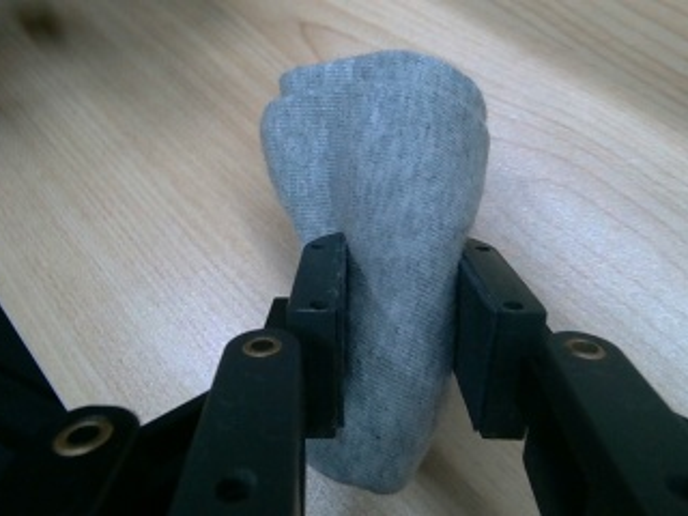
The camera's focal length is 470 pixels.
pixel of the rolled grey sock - [385, 203]
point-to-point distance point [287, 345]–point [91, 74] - 16.5 cm
